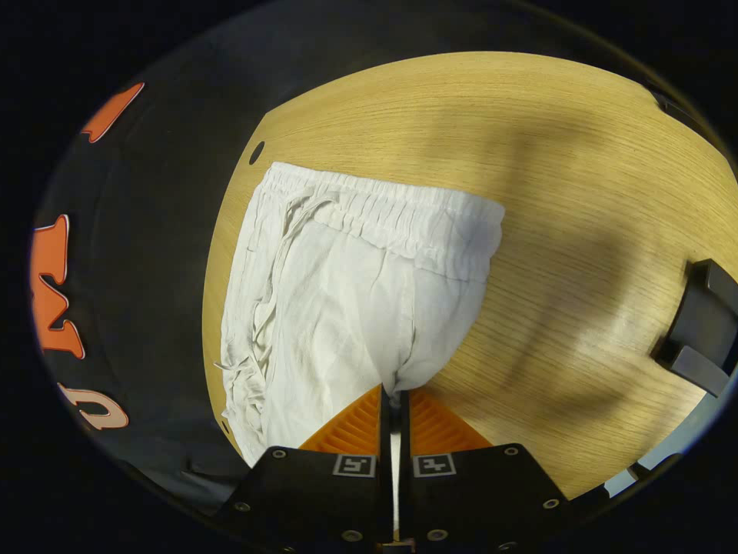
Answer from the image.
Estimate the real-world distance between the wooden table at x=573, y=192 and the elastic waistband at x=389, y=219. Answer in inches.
approx. 4.2 inches
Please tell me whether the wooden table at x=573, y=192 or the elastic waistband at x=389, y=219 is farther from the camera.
the elastic waistband
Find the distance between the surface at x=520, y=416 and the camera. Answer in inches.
approx. 3.5 inches
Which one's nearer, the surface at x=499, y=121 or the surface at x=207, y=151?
the surface at x=499, y=121
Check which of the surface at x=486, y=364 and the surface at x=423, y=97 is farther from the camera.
the surface at x=423, y=97
